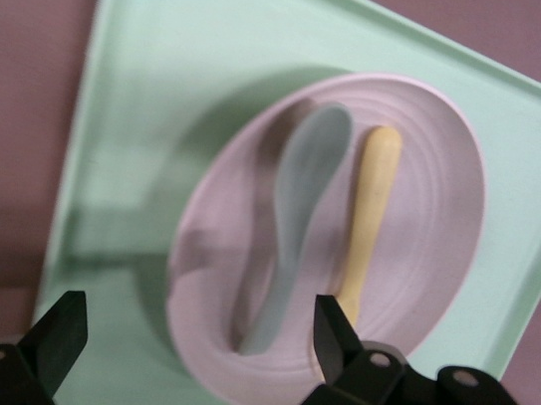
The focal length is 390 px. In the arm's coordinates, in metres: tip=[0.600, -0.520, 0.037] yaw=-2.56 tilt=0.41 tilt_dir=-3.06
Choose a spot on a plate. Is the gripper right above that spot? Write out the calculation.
Plate: pixel (223, 251)
Going straight down, the gripper lands at: (184, 283)
Offset right in the image ≈ 0.022 m
Offset up in the image ≈ 0.012 m
Image right, in the arm's axes = (cos(yaw), sin(yaw)) = (cos(-2.56), sin(-2.56)) = (-0.836, -0.549)
Image up, in the arm's axes = (-sin(yaw), cos(yaw)) = (0.549, -0.836)
Move = offset right * image right + offset up * image up = 0.022 * (-0.836, -0.549) + 0.012 * (0.549, -0.836) = (-0.012, -0.022) m
New position = tip + move = (0.600, -0.520) + (-0.012, -0.022) = (0.588, -0.542) m
Length of the move = sqrt((-0.012)^2 + (-0.022)^2) = 0.025 m
Lined up (within 0.02 m)? 0.025 >= 0.02, so no
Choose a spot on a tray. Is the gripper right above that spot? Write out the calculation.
Tray: pixel (212, 27)
Going straight down, the gripper lands at: (184, 283)
Offset right in the image ≈ 0.022 m
Offset up in the image ≈ 0.119 m
Image right, in the arm's axes = (cos(yaw), sin(yaw)) = (cos(-2.56), sin(-2.56)) = (-0.836, -0.549)
Image up, in the arm's axes = (-sin(yaw), cos(yaw)) = (0.549, -0.836)
Move = offset right * image right + offset up * image up = 0.022 * (-0.836, -0.549) + 0.119 * (0.549, -0.836) = (0.047, -0.112) m
New position = tip + move = (0.600, -0.520) + (0.047, -0.112) = (0.647, -0.632) m
Length of the move = sqrt(0.047^2 + (-0.112)^2) = 0.121 m
Lined up (within 0.02 m)? 0.121 >= 0.02, so no
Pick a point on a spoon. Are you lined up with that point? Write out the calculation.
Spoon: pixel (316, 148)
Going straight down, the gripper lands at: (184, 283)
Offset right in the image ≈ 0.063 m
Offset up in the image ≈ 0.064 m
Image right, in the arm's axes = (cos(yaw), sin(yaw)) = (cos(-2.56), sin(-2.56)) = (-0.836, -0.549)
Image up, in the arm's axes = (-sin(yaw), cos(yaw)) = (0.549, -0.836)
Move = offset right * image right + offset up * image up = 0.063 * (-0.836, -0.549) + 0.064 * (0.549, -0.836) = (-0.018, -0.088) m
New position = tip + move = (0.600, -0.520) + (-0.018, -0.088) = (0.582, -0.608) m
Length of the move = sqrt((-0.018)^2 + (-0.088)^2) = 0.090 m
Lined up (within 0.02 m)? 0.090 >= 0.02, so no
